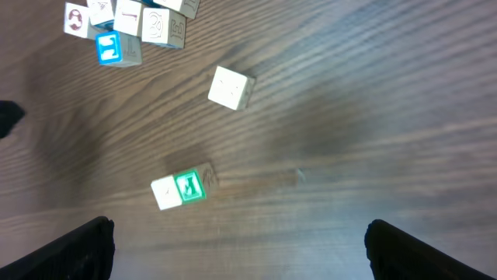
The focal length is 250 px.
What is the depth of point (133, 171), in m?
0.31
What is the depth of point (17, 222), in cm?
40.3
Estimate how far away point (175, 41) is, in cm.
24.3
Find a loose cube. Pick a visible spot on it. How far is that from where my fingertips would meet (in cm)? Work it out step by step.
Where the fingertips would meet: pixel (245, 231), depth ≈ 9.5 cm
Loose cube: pixel (231, 88), depth ≈ 22.1 cm
Forward = object depth - fingertip depth = 22.1 - 9.5 = 12.6 cm
Right of the fingertips ≈ -1.2 cm
Down from the fingertips ≈ -7.9 cm
Total distance = √(forward² + right² + down²) = √(12.6² + (-1.2)² + (-7.9)²) = 14.9 cm
